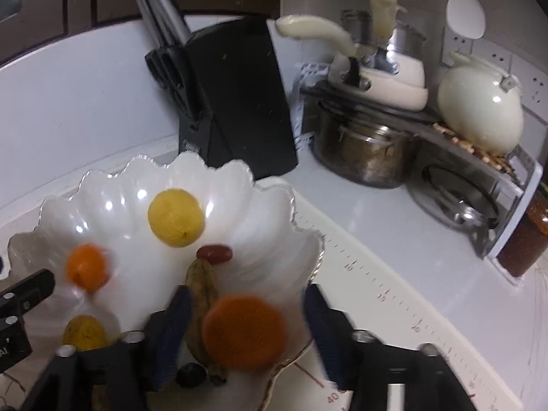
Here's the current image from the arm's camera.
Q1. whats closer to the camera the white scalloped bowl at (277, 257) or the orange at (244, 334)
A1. The orange.

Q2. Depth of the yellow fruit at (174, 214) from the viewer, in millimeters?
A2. ~215 millimeters.

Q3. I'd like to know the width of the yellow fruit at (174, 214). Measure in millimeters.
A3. ~58 millimeters.

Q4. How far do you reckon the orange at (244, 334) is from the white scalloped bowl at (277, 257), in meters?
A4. ~0.083 meters.

